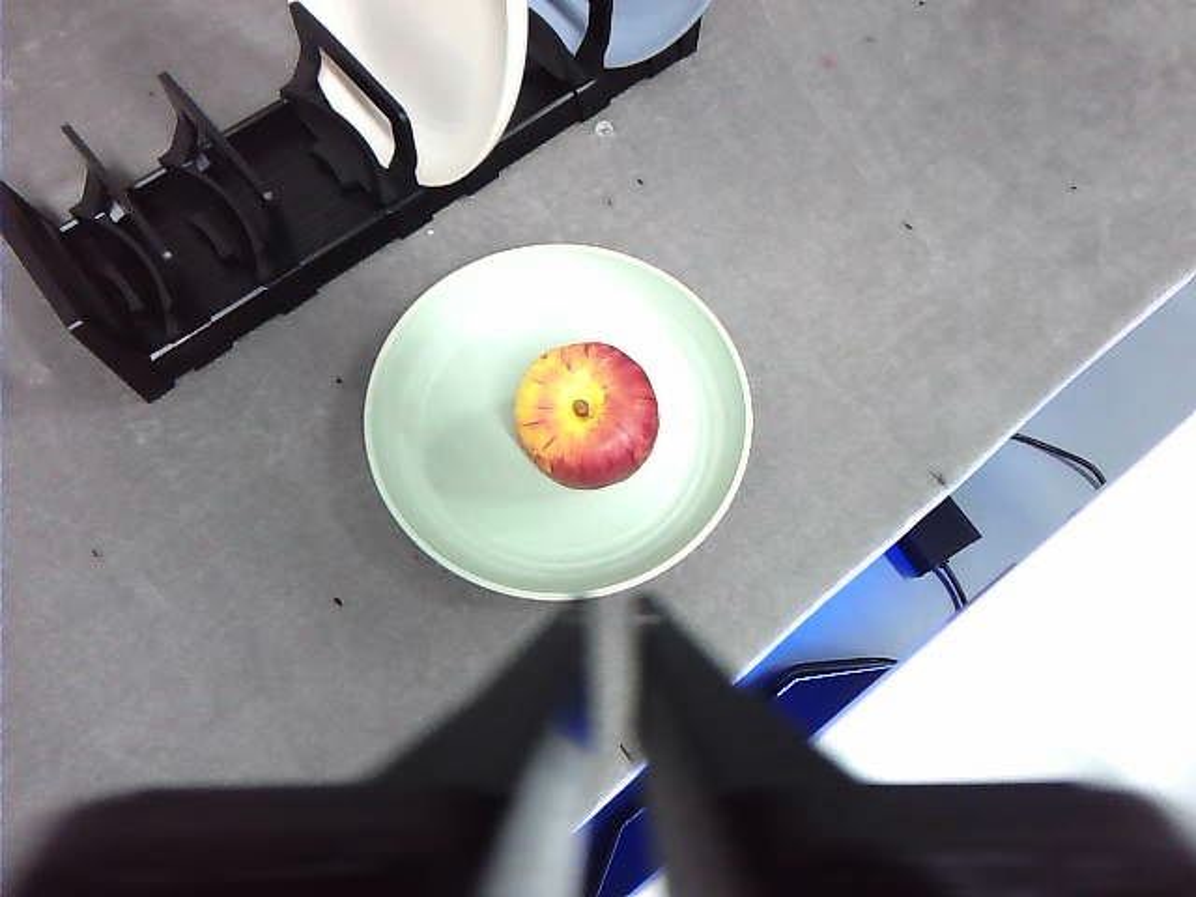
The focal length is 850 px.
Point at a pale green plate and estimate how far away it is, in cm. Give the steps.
Position in the image: (458, 484)
Opposite edges: (365, 422), (750, 422)
Apparent size = 750 - 365 = 385 px
Physical size ≈ 19.8 cm
Depth = focal length * physical size / apparent size = 850 * 19.8 / 385 = 43.7 cm
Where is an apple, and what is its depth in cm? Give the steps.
Position in the image: (587, 421)
Opposite edges: (585, 342), (585, 488)
Apparent size = 488 - 342 = 146 px
Physical size ≈ 6.9 cm
Depth = focal length * physical size / apparent size = 850 * 6.9 / 146 = 40.2 cm
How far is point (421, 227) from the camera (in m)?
0.51
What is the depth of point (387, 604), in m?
0.42
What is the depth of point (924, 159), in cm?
53.3
